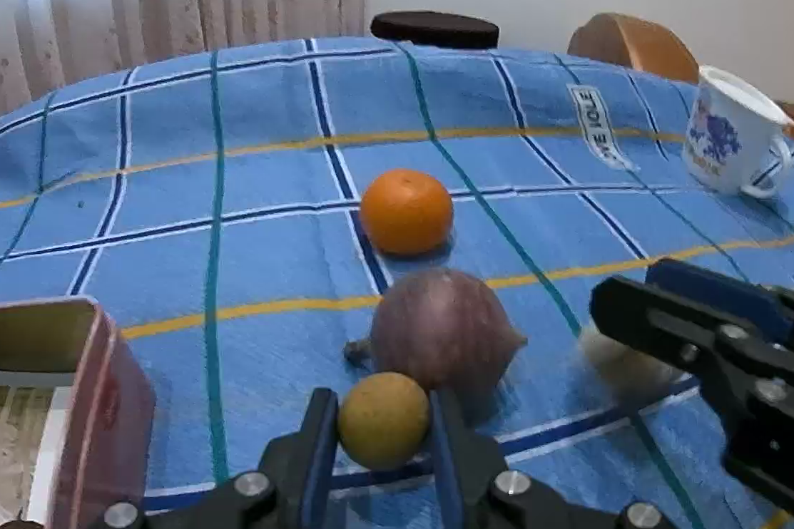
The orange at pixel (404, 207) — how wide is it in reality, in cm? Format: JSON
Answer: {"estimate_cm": 4.5}
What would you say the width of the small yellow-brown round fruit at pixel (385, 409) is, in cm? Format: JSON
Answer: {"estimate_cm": 2.3}
